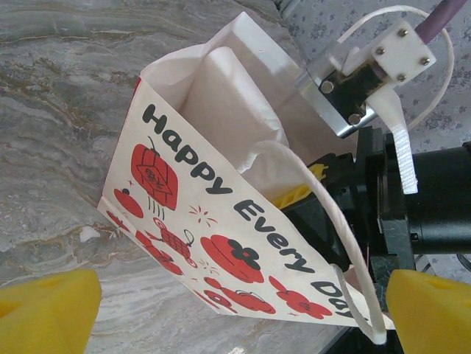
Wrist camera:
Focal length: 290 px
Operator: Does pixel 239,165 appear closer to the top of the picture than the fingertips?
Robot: Yes.
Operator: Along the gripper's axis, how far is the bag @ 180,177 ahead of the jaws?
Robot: Around 9.3 cm forward.
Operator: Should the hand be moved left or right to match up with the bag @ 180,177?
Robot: Left.
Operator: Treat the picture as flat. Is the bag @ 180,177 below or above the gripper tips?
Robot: In the picture, the bag @ 180,177 is above the gripper tips.
